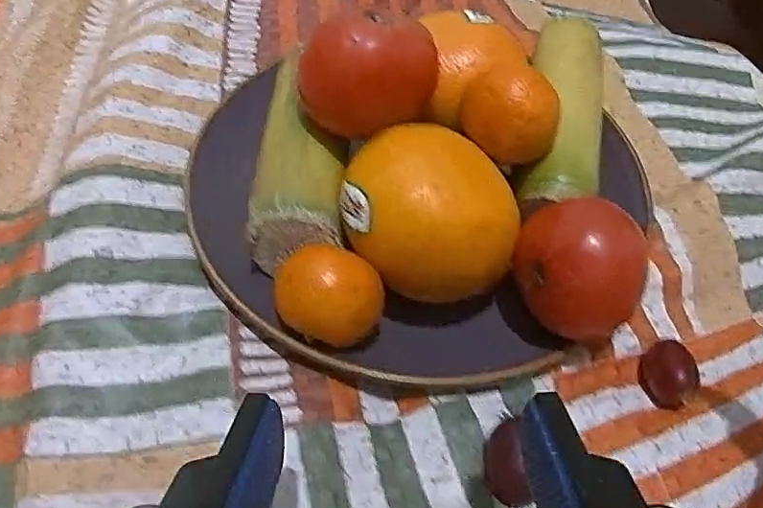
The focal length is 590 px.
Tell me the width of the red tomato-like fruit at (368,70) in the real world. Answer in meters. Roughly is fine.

0.05

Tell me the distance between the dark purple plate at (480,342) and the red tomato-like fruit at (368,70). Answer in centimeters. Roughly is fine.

10

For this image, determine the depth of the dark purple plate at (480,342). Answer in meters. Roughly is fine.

0.20

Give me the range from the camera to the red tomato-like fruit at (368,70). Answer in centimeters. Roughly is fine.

19

